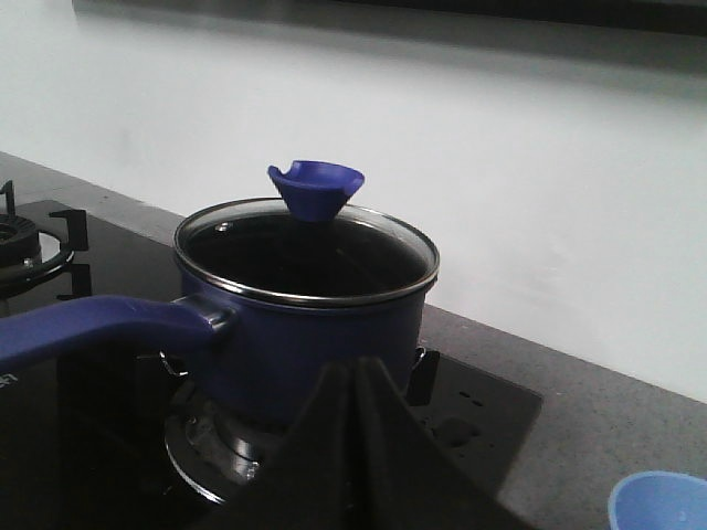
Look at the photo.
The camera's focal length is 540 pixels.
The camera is 30 cm above the work surface.
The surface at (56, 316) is 18 cm above the work surface.
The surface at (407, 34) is 28 cm above the work surface.
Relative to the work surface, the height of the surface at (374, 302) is 16 cm.
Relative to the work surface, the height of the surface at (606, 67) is 27 cm.
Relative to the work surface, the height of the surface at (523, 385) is 0 cm.
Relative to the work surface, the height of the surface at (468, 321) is 0 cm.
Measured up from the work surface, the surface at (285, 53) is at 24 cm.
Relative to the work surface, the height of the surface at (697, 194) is 18 cm.
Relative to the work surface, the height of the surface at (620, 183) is 18 cm.
